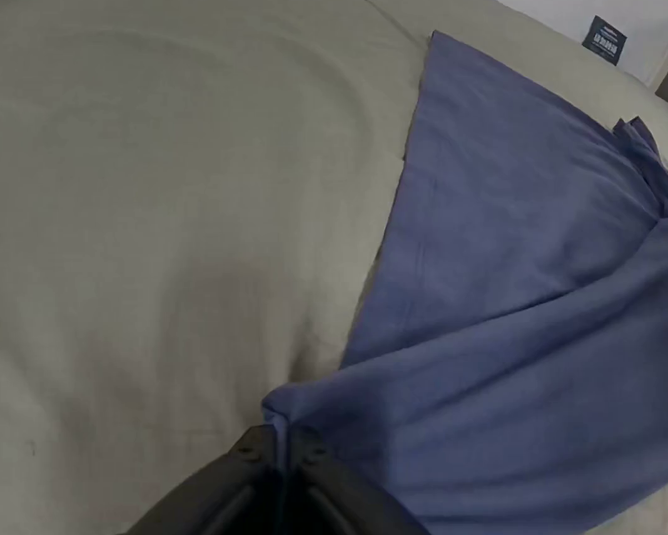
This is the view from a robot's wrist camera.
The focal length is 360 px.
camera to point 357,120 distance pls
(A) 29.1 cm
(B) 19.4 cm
B
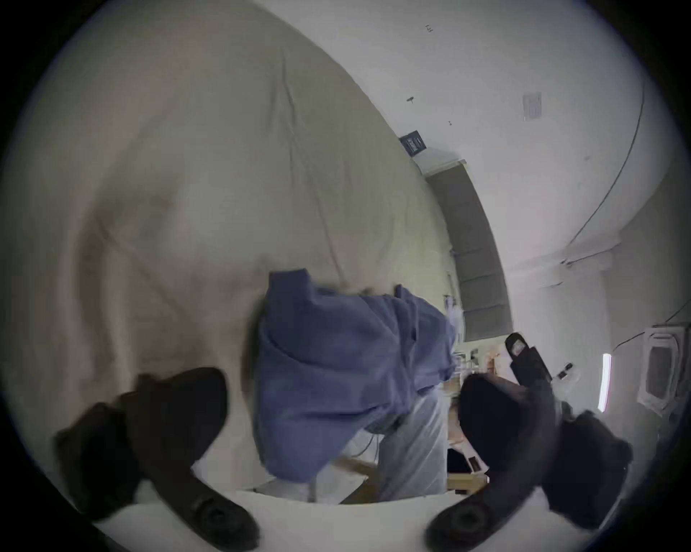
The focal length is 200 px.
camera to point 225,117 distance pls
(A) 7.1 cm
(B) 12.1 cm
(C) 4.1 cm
B
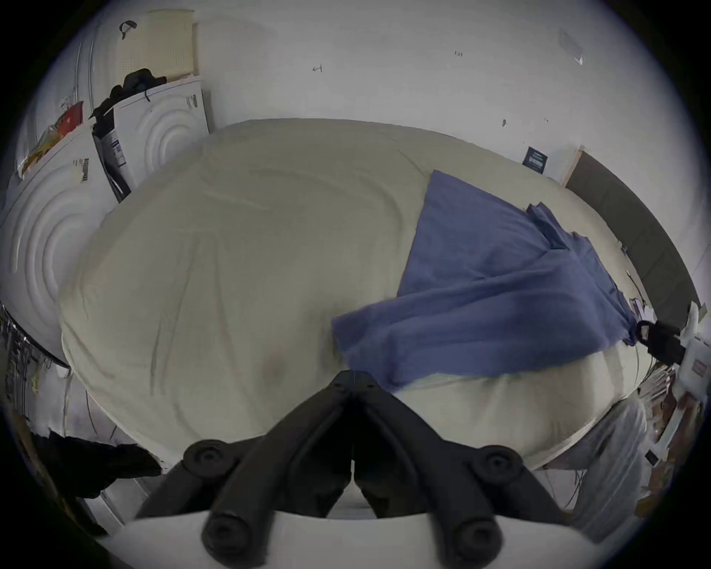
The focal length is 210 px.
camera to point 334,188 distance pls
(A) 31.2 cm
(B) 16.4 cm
A
